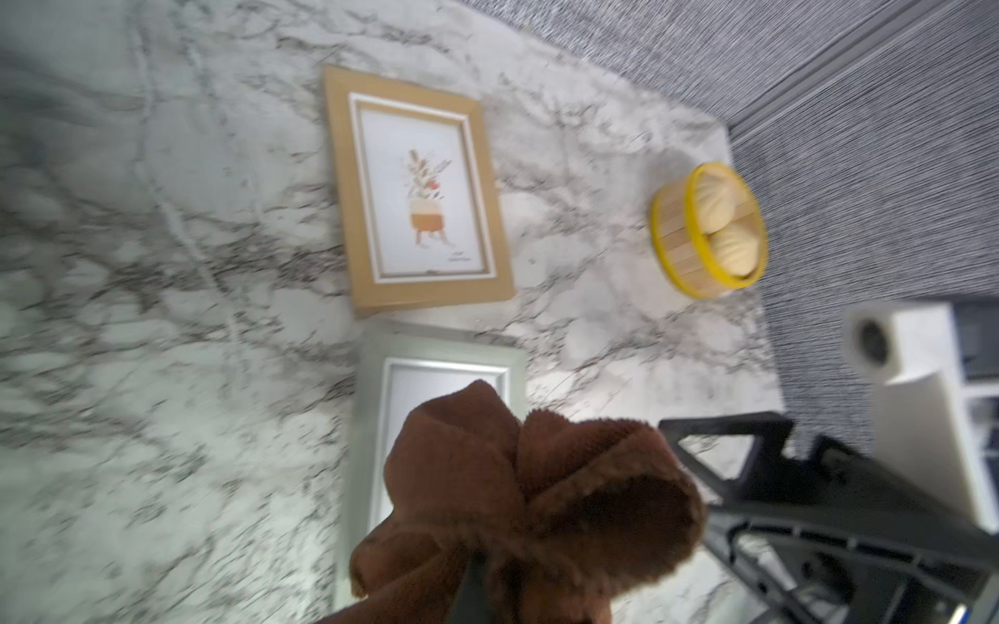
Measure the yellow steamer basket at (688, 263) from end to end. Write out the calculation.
Physical size ≈ 14.3 cm
Edge pixels: (689, 174), (726, 291)
Apparent size = √((726 − 689)² + (291 − 174)²) = 123 px
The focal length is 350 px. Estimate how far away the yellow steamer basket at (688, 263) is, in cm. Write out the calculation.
Depth = focal length × physical size ÷ apparent size = 350 × 14.3 ÷ 123 = 40.7 cm
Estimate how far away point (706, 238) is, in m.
0.439
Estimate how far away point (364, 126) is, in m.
0.302
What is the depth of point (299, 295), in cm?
26.0
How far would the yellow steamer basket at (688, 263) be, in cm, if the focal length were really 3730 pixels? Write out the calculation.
Depth = focal length × physical size ÷ apparent size = 3730 × 14.3 ÷ 123 = 433.7 cm
